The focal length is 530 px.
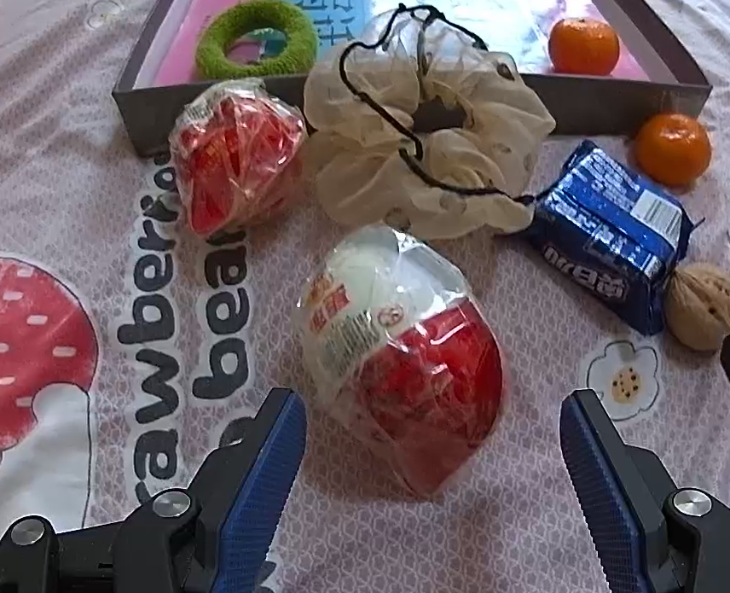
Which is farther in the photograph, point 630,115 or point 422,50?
point 630,115

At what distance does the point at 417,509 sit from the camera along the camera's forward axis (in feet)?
0.49

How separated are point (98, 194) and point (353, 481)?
165 millimetres

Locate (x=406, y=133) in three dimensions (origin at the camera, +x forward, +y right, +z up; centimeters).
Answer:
(16.2, 1.3, 5.2)

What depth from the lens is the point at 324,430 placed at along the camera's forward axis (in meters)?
0.16

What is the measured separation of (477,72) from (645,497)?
0.16 meters

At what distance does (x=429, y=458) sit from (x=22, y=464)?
139 millimetres

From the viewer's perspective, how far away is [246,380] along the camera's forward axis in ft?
0.55

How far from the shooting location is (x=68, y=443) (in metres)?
0.16

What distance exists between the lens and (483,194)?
0.487 ft

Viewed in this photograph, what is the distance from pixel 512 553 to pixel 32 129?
297mm

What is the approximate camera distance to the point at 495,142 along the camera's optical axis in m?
0.17

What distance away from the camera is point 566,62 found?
24.3 cm

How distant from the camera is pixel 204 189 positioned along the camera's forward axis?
0.17 meters

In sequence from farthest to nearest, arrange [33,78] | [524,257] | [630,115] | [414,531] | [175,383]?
[33,78], [630,115], [524,257], [175,383], [414,531]

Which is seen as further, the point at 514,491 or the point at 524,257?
the point at 524,257

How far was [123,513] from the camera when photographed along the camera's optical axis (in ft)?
0.48

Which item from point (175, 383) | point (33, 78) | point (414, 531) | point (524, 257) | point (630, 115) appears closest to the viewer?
point (414, 531)

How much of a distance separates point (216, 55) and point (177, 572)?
0.23 m

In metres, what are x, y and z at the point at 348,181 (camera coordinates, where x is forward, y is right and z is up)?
(0.171, -0.006, 0.038)

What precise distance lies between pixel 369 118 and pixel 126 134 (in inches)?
5.51

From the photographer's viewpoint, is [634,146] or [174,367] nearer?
[174,367]

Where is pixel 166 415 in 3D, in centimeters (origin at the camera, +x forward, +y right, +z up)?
(16.3, -6.6, -4.0)
